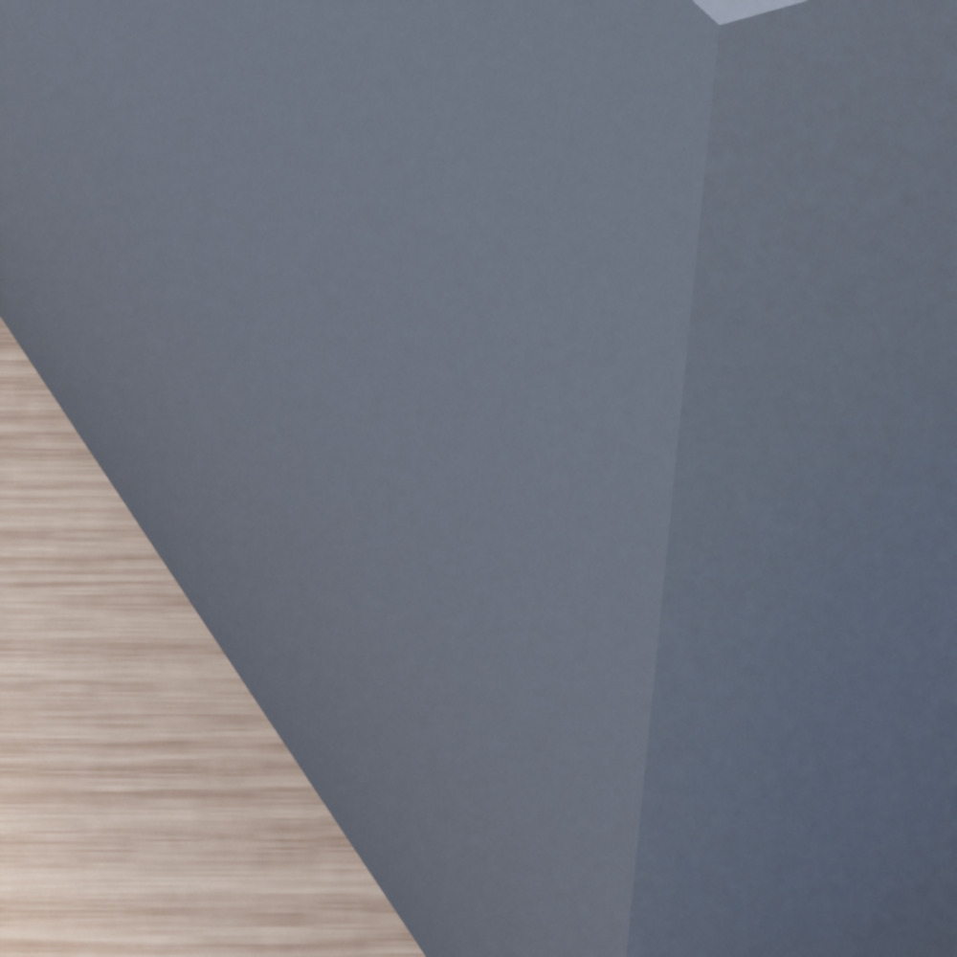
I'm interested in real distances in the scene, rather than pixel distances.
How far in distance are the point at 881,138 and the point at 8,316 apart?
1.046ft

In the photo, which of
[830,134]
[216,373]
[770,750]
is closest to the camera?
[830,134]

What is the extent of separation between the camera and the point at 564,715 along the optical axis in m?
0.394

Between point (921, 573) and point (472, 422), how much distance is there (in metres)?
0.065

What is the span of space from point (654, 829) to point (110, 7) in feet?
0.595

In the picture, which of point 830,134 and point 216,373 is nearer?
point 830,134

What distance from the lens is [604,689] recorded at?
37.9 centimetres

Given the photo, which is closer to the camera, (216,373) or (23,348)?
(216,373)

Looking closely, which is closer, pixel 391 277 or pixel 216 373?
pixel 391 277

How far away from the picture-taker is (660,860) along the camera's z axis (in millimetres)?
390

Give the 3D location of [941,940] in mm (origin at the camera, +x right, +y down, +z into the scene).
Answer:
(73, 73, 443)

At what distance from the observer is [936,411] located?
358 millimetres

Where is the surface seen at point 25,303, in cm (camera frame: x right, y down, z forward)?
(-9.5, -3.7, 58.8)

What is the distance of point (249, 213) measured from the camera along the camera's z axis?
44.8cm

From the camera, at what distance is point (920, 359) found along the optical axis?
1.149 feet

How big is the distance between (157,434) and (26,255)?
6.7 cm

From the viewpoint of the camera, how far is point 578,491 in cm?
36.7

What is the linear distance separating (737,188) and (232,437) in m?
0.192

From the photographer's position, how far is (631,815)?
0.384 m

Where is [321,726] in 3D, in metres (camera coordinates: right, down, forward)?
(-0.028, 0.044, 0.495)

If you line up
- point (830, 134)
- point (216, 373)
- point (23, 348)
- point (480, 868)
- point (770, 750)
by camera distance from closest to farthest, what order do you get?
1. point (830, 134)
2. point (770, 750)
3. point (480, 868)
4. point (216, 373)
5. point (23, 348)

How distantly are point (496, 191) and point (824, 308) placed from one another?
5.0 cm

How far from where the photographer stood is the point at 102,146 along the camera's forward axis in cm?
50.7
